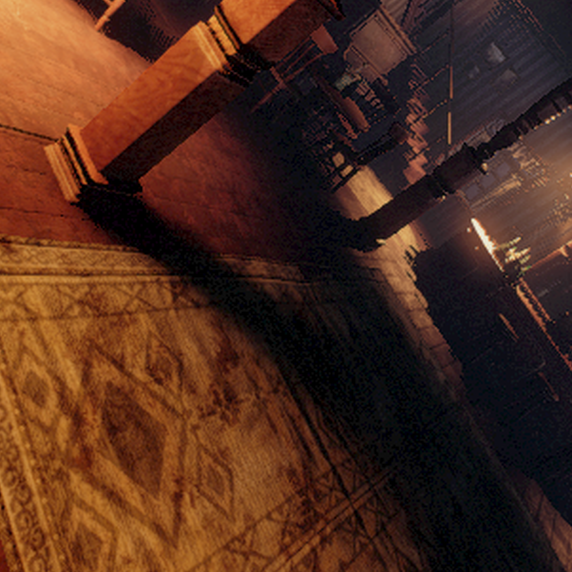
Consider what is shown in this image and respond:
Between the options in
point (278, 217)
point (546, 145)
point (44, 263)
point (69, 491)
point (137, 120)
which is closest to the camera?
point (69, 491)

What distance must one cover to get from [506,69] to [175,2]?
713 cm

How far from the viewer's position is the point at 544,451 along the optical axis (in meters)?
8.33

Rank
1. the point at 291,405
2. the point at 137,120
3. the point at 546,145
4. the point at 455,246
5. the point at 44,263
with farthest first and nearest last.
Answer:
the point at 546,145, the point at 455,246, the point at 291,405, the point at 137,120, the point at 44,263

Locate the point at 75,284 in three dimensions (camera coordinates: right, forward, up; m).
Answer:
(-0.95, 2.80, 0.03)

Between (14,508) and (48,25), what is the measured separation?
127 inches

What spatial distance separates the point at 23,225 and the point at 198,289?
1104mm

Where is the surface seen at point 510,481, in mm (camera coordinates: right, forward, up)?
(2305, 6474, -1950)

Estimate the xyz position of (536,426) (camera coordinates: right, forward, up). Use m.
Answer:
(3.36, 8.34, -1.82)

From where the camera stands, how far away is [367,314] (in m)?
5.85

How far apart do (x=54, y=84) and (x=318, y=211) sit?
345 cm

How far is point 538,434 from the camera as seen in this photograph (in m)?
8.33

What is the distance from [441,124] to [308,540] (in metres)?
10.1

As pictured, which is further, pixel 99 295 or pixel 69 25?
pixel 69 25

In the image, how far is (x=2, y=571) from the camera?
76.9 inches

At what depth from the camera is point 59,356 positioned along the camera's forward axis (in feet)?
8.25

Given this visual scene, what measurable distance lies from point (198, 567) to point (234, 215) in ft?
8.97

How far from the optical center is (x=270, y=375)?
12.3 feet

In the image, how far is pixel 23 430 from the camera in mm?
2212

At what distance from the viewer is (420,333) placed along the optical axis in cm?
710

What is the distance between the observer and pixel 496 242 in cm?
1067

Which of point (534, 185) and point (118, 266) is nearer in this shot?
point (118, 266)

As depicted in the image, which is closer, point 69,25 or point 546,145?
point 69,25
